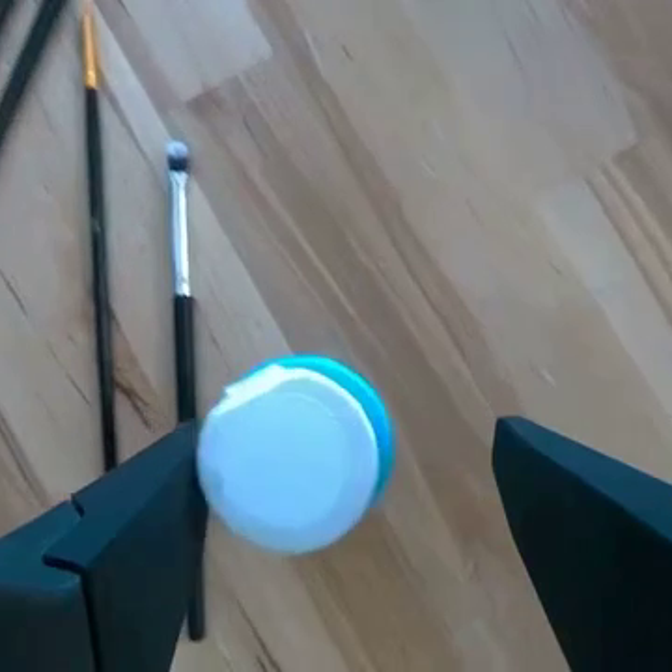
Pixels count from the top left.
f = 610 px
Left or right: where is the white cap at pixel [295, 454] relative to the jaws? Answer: Going by the photo, left.
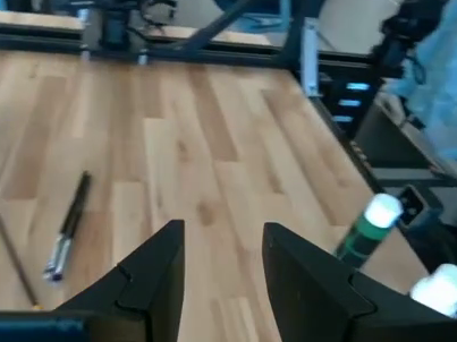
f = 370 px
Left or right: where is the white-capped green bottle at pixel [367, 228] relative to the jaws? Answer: Going by the photo, right.
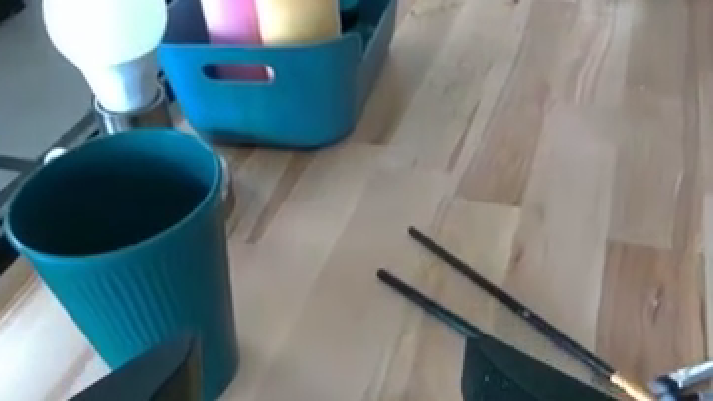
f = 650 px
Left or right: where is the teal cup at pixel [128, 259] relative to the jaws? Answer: Going by the photo, left.
